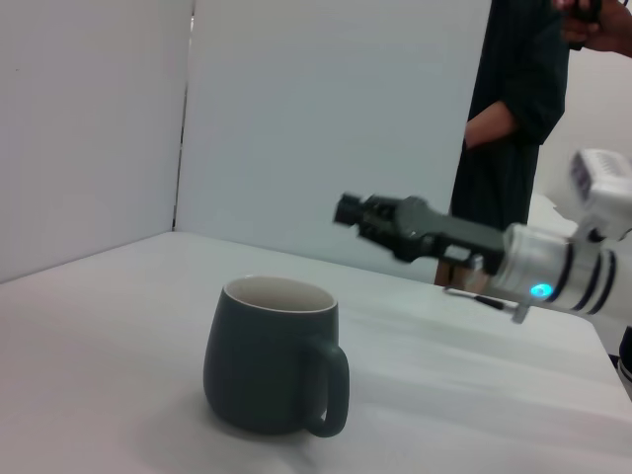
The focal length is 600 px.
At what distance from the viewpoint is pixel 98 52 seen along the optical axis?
2.135 ft

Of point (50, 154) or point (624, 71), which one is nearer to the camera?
point (50, 154)

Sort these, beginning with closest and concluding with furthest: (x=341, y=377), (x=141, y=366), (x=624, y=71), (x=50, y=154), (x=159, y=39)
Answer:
1. (x=341, y=377)
2. (x=141, y=366)
3. (x=50, y=154)
4. (x=159, y=39)
5. (x=624, y=71)

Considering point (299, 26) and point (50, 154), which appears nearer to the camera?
point (50, 154)

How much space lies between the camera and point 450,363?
555 millimetres

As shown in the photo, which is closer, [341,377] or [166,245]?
[341,377]

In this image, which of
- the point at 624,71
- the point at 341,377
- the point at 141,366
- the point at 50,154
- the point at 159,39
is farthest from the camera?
the point at 624,71

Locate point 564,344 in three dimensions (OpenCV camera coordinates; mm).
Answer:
(272, 112, 648)

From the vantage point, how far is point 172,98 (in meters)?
0.811

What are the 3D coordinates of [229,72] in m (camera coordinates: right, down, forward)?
(-0.110, -0.230, 0.831)

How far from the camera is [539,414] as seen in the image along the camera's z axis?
0.480 m

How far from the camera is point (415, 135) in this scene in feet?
2.561

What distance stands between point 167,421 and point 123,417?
0.091ft

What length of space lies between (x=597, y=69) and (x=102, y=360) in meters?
1.625

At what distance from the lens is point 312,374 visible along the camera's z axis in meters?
0.389

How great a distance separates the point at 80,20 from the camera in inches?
24.02

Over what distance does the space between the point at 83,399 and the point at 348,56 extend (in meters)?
0.548

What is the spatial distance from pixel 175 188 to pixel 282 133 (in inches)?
6.98

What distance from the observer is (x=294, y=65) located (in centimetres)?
80.5

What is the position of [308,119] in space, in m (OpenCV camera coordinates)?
(-0.001, -0.162, 0.814)

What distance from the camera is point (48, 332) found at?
50.8 cm

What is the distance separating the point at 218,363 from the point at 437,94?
50.5cm

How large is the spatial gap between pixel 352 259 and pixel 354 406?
39.9 centimetres
